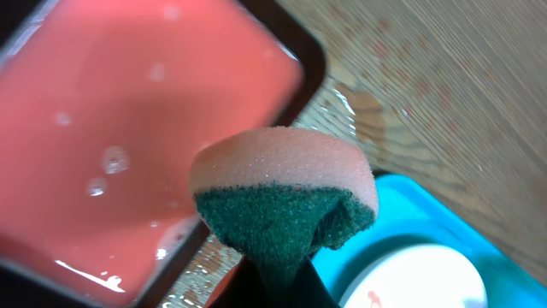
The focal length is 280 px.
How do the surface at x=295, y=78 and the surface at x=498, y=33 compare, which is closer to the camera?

The surface at x=295, y=78

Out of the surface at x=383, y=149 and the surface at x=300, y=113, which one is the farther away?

The surface at x=383, y=149

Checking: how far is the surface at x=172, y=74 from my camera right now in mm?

211 mm

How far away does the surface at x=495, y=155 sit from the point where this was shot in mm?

317 mm

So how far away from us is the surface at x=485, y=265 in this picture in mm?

330 mm

